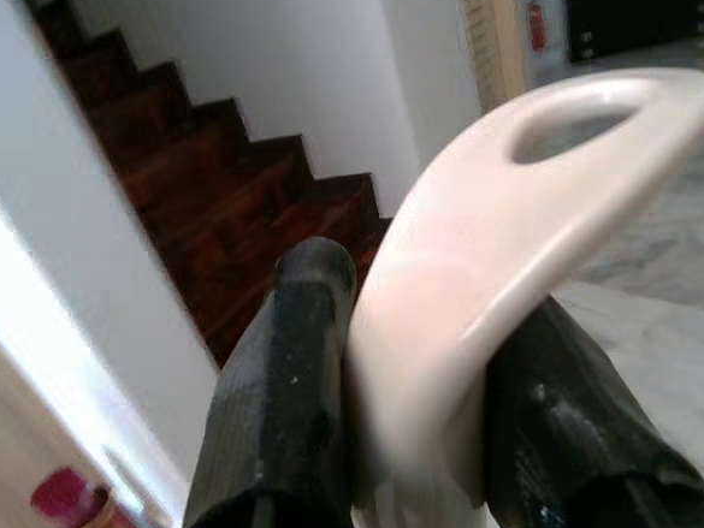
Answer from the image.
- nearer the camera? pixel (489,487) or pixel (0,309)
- pixel (489,487)
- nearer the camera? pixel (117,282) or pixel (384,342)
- pixel (384,342)
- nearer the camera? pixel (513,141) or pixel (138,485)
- pixel (513,141)
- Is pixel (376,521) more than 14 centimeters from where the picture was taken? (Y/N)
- N
